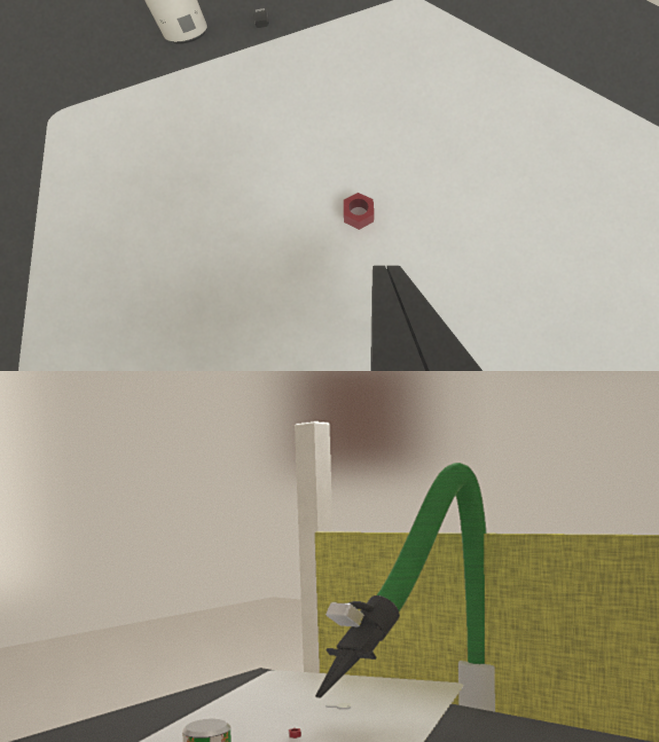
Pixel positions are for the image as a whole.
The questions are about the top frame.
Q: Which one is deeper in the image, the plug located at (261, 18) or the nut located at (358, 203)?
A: The plug.
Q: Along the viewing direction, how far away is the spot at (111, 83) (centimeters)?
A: 32.0 centimeters.
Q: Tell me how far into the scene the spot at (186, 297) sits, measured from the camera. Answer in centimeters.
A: 17.3 centimeters.
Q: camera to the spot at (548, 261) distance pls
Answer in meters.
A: 0.170 meters.
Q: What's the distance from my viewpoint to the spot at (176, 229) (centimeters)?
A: 20.2 centimeters.
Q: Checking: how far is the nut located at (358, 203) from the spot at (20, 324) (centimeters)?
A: 21.2 centimeters.
